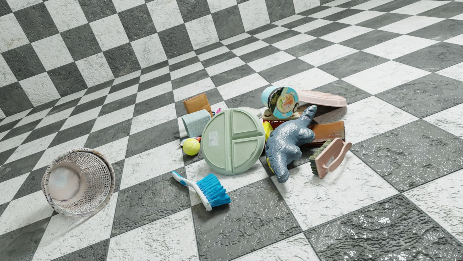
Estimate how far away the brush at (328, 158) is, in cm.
94.1
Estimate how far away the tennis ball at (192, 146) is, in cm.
124.9
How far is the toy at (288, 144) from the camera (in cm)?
103.4
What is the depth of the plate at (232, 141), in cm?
108.6
